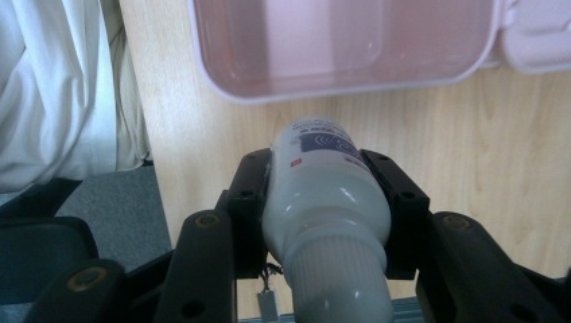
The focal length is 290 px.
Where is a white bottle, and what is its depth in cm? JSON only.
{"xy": [326, 220], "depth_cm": 6.2}
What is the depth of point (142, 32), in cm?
25.2
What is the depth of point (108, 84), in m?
0.279
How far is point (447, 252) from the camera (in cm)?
6.0
